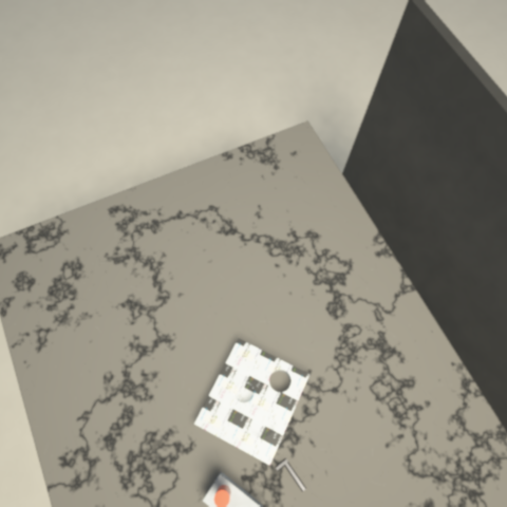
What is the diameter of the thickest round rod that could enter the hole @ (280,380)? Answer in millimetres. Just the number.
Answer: 35
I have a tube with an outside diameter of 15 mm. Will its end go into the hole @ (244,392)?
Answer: yes
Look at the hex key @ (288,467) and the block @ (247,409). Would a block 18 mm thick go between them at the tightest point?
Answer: no
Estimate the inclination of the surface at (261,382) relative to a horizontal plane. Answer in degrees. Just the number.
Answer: 0
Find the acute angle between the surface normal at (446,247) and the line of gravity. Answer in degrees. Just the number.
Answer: 90
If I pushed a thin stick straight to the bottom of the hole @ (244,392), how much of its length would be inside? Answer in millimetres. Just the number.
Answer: 12
